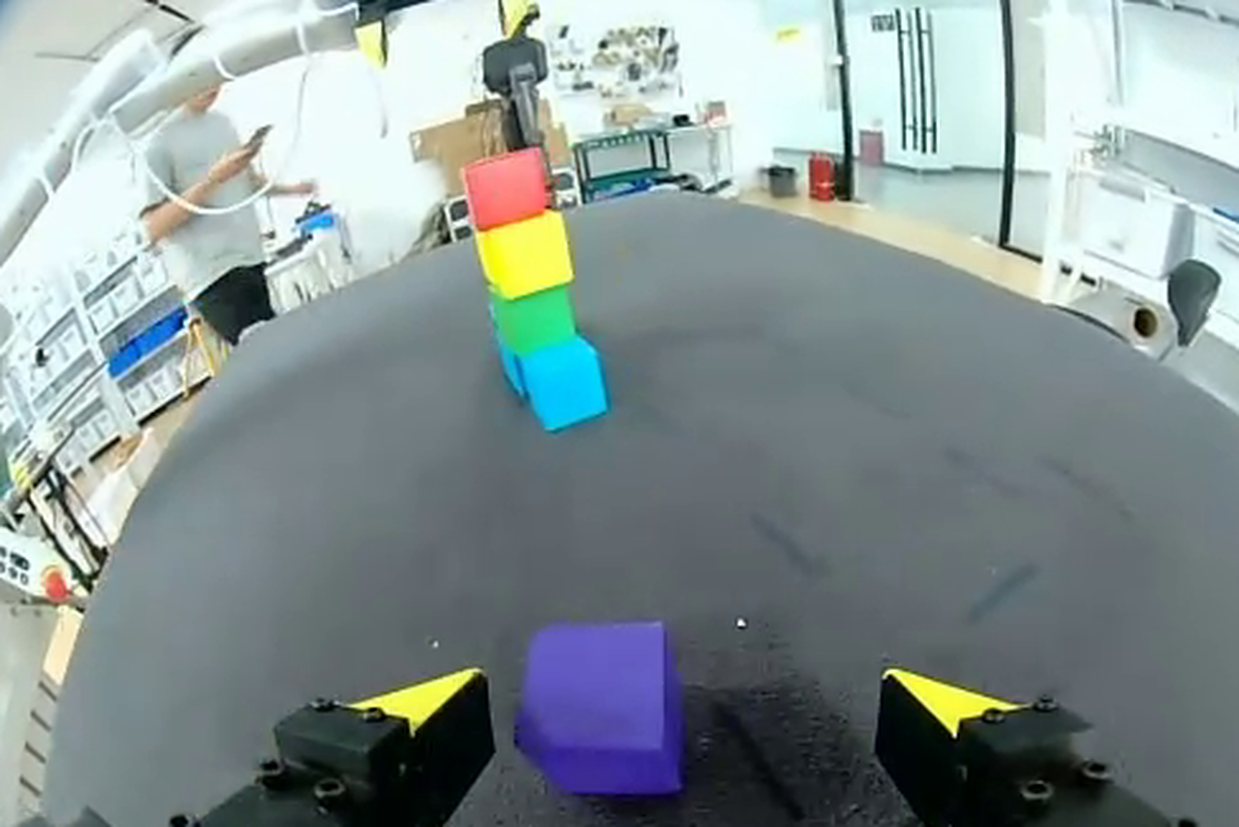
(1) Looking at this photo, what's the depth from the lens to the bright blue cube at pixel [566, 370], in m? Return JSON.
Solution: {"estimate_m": 0.222}
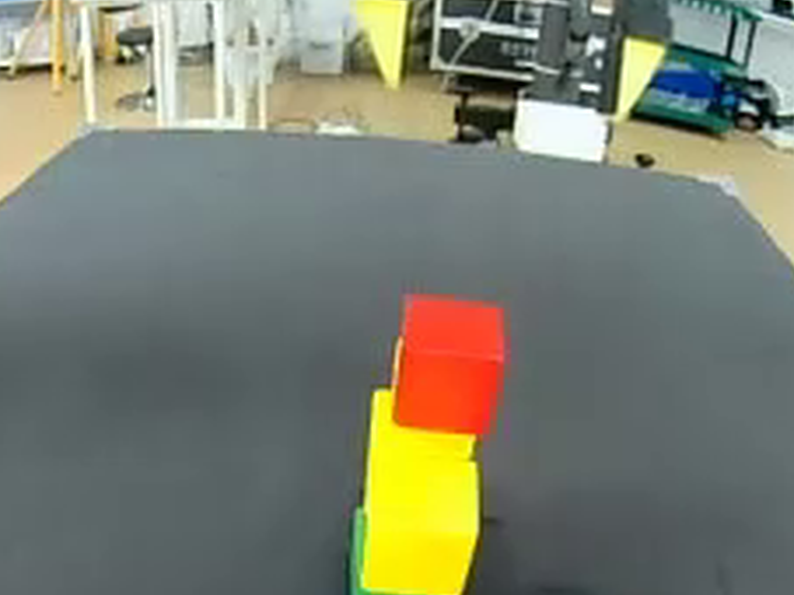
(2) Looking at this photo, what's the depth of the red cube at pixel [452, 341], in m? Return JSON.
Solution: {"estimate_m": 0.216}
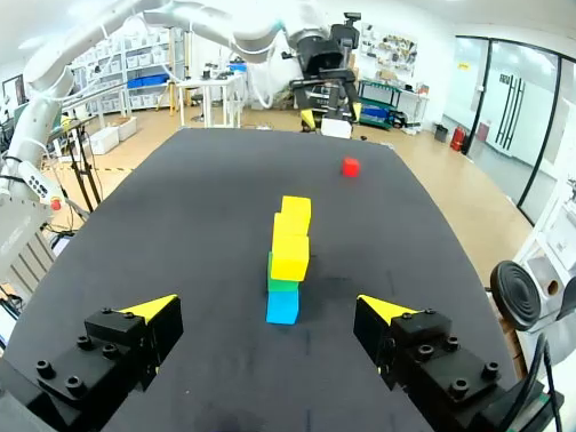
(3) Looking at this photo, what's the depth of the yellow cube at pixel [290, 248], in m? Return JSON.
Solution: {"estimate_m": 0.206}
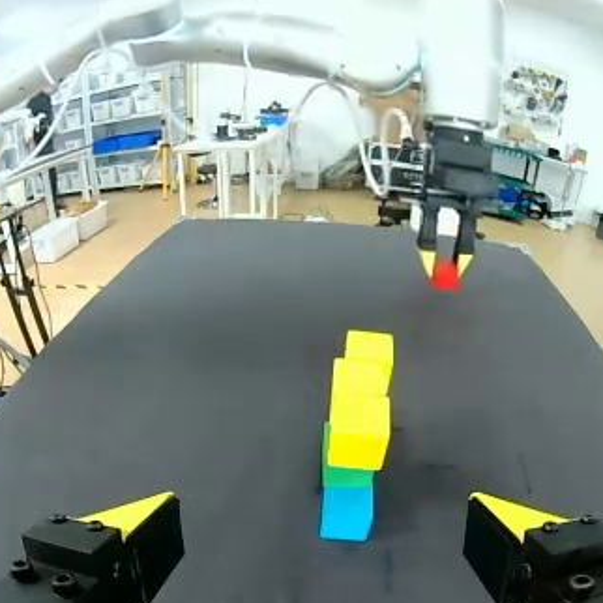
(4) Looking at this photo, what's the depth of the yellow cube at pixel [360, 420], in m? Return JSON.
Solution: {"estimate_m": 0.204}
